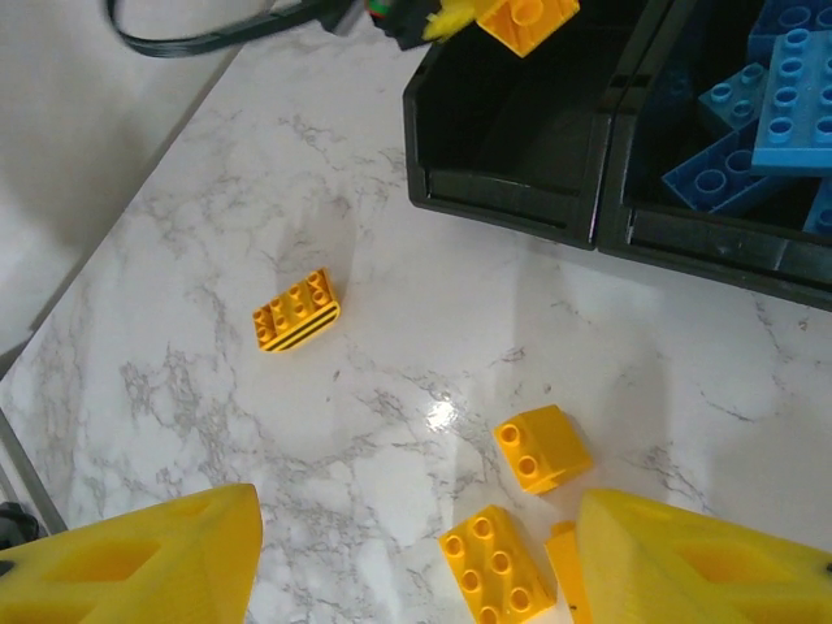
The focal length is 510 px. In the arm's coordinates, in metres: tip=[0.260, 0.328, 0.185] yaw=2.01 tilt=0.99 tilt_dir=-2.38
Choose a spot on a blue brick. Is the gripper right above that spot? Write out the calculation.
Blue brick: pixel (793, 146)
Where the gripper would land: (571, 553)
Offset right in the picture ≈ 0.115 m
Offset up in the picture ≈ 0.150 m
Picture right, in the arm's axes = (cos(yaw), sin(yaw)) = (cos(2.01), sin(2.01)) = (-0.425, 0.905)
Picture up, in the arm's axes = (-sin(yaw), cos(yaw)) = (-0.905, -0.425)
Move = offset right × picture right + offset up × picture up = 0.115 × (-0.425, 0.905) + 0.150 × (-0.905, -0.425) = (-0.185, 0.040) m
Target = tip + move = (0.260, 0.328) + (-0.185, 0.040) = (0.075, 0.368) m
Length of the move = √((-0.185)² + 0.040²) = 0.189 m
Lined up (within 0.02 m)? 0.189 ≥ 0.02, so no
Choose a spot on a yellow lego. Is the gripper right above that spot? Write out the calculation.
Yellow lego: pixel (544, 451)
Where the gripper would land: (571, 553)
Offset right in the picture ≈ -0.007 m
Offset up in the picture ≈ 0.042 m
Picture right, in the arm's axes = (cos(yaw), sin(yaw)) = (cos(2.01), sin(2.01)) = (-0.425, 0.905)
Picture up, in the arm's axes = (-sin(yaw), cos(yaw)) = (-0.905, -0.425)
Move = offset right × picture right + offset up × picture up = -0.007 × (-0.425, 0.905) + 0.042 × (-0.905, -0.425) = (-0.035, -0.024) m
Target = tip + move = (0.260, 0.328) + (-0.035, -0.024) = (0.225, 0.304) m
Length of the move = √((-0.035)² + (-0.024)²) = 0.042 m
Lined up (within 0.02 m)? 0.042 ≥ 0.02, so no
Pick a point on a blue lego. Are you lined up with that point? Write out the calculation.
Blue lego: pixel (729, 107)
Where the gripper would land: (571, 553)
Offset right in the picture ≈ 0.105 m
Offset up in the picture ≈ 0.202 m
Picture right, in the arm's axes = (cos(yaw), sin(yaw)) = (cos(2.01), sin(2.01)) = (-0.425, 0.905)
Picture up, in the arm's axes = (-sin(yaw), cos(yaw)) = (-0.905, -0.425)
Move = offset right × picture right + offset up × picture up = 0.105 × (-0.425, 0.905) + 0.202 × (-0.905, -0.425) = (-0.227, 0.009) m
Target = tip + move = (0.260, 0.328) + (-0.227, 0.009) = (0.033, 0.337) m
Length of the move = √((-0.227)² + 0.009²) = 0.227 m
Lined up (within 0.02 m)? 0.227 ≥ 0.02, so no
